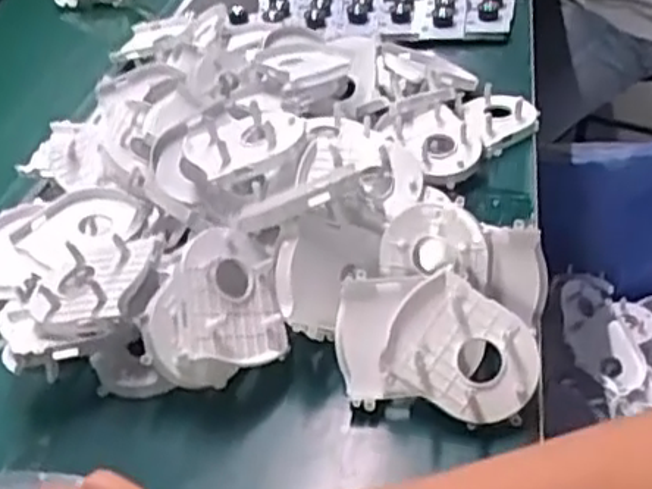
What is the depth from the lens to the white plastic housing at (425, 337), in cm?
47.8
